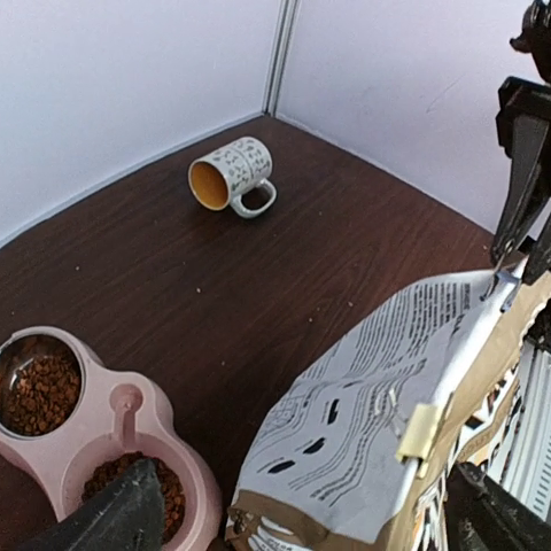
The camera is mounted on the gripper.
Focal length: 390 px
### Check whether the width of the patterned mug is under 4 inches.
No

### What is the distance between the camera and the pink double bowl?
It's about 12.7 inches away.

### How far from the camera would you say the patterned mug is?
About 22.0 inches.

